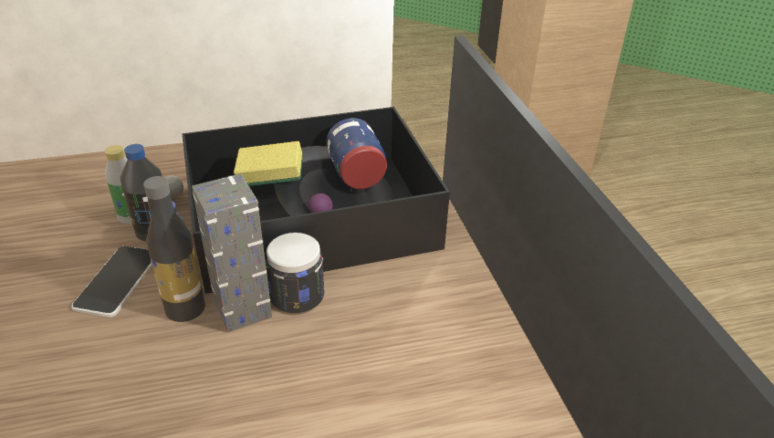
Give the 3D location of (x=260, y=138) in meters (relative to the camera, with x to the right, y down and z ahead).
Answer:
(-0.236, -0.151, 1.228)

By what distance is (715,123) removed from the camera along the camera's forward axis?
306.5cm

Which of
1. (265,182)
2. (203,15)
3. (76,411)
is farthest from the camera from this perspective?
(203,15)

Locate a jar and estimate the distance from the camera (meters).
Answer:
(356, 153), 1.107 meters

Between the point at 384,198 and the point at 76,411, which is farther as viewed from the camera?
the point at 384,198

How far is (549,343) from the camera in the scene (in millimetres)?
1151

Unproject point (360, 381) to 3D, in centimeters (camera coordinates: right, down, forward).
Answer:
(-3.7, 22.2, 89.6)

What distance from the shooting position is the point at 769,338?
199.6 cm

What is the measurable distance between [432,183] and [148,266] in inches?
19.13

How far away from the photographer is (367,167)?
1.131 metres

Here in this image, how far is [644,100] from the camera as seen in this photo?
10.620 ft

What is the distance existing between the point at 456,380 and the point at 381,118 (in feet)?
1.884

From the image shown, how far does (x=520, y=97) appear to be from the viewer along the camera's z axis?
2481 millimetres

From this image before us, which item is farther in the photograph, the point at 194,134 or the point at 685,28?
the point at 685,28

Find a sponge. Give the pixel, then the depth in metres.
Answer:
(270, 163), 1.101 metres

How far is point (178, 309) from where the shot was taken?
96.2cm

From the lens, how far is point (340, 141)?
3.738ft

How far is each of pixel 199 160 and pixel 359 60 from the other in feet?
1.657

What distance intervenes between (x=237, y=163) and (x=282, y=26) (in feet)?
1.552
